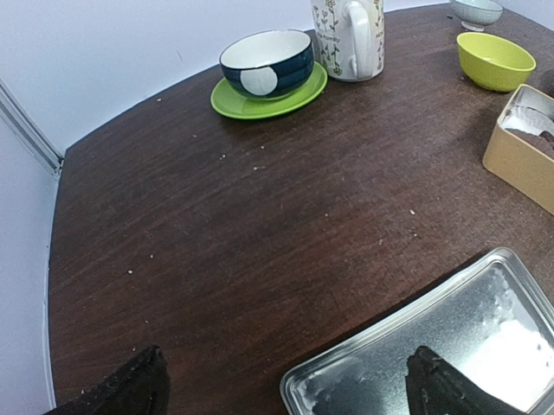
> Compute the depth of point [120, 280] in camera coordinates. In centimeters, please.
Roughly 23.8 cm from the viewpoint.
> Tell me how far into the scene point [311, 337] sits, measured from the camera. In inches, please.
About 7.2 in.
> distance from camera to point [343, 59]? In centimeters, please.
Roughly 31.1 cm from the viewpoint.
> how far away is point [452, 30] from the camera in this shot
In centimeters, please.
Its depth is about 41.3 cm.
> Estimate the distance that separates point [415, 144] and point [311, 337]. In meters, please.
Estimated: 0.204 m.
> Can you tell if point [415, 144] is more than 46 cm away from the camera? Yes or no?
no
